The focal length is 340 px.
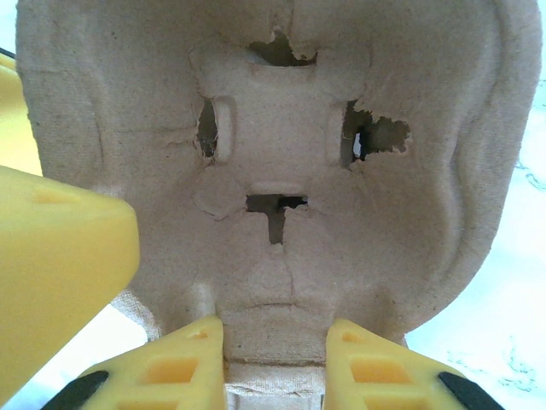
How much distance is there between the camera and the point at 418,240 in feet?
0.290

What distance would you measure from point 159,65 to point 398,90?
0.063 m

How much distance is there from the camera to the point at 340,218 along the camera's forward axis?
107 mm

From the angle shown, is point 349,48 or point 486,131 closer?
point 486,131

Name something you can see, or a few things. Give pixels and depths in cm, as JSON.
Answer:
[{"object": "top carrier", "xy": [281, 154], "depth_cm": 11.1}]

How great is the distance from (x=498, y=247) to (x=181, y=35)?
0.178m

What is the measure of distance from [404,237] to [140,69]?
0.266 ft

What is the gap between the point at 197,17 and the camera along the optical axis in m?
0.085

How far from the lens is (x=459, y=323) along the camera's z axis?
0.185m

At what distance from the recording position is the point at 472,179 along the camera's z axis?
7.5cm

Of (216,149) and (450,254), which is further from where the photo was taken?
(216,149)

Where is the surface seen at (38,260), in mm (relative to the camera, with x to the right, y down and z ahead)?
(-30, 7, 43)

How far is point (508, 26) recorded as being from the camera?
66 millimetres

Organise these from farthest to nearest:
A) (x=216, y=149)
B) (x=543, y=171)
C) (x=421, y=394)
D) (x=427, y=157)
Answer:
(x=543, y=171) → (x=216, y=149) → (x=427, y=157) → (x=421, y=394)

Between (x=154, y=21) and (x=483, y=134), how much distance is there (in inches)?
3.14

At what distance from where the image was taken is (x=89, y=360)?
0.798 feet

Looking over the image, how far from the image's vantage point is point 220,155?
0.107m

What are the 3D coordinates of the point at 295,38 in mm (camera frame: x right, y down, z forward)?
(6, -47, 93)
